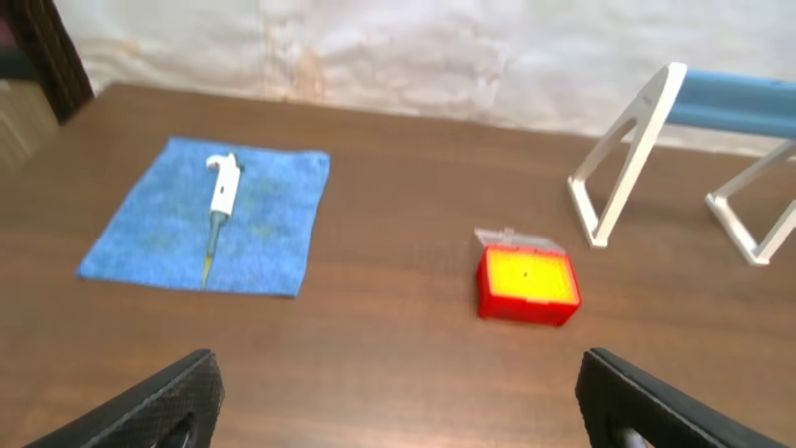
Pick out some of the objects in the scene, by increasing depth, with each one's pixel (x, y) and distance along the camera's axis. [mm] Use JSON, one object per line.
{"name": "white and blue rack", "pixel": [677, 93], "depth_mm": 527}
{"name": "blue cloth", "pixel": [158, 237], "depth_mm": 587}

